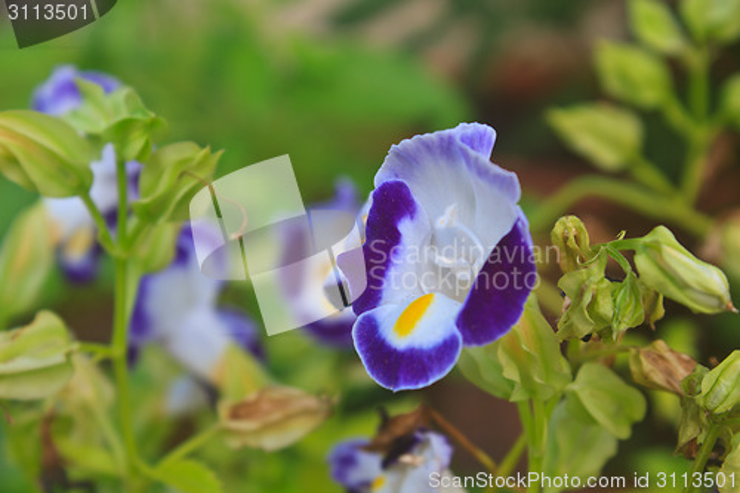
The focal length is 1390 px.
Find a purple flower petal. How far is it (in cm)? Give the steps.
Pixel: (391, 247)
Edges: (384, 302), (400, 181)
Size in pixels = sqrt((400 - 384)**2 + (302 - 181)**2) = 122 px
True size ~ 1.4 cm
Distance = focal length * true size / size in pixels = 1390 * 1.4 / 122 = 16.0 cm
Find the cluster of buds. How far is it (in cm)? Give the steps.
Pixel: (637, 283)
Edges: (560, 280), (728, 284)
Size in pixels = sqrt((728 - 560)**2 + (284 - 280)**2) = 168 px
True size ~ 1.9 cm
Distance = focal length * true size / size in pixels = 1390 * 1.9 / 168 = 15.7 cm
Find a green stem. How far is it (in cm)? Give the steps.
Pixel: (123, 363)
Edges: (117, 259), (129, 471)
Size in pixels = sqrt((129 - 117)**2 + (471 - 259)**2) = 212 px
True size ~ 3.0 cm
Distance = focal length * true size / size in pixels = 1390 * 3.0 / 212 = 19.7 cm
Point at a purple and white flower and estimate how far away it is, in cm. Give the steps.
Pixel: (440, 256)
Edges: (407, 387), (475, 123)
Size in pixels = sqrt((475 - 407)**2 + (387 - 123)**2) = 273 px
True size ~ 3.1 cm
Distance = focal length * true size / size in pixels = 1390 * 3.1 / 273 = 15.8 cm
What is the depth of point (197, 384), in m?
0.252
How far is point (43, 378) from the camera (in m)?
0.187
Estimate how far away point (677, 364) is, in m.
0.174
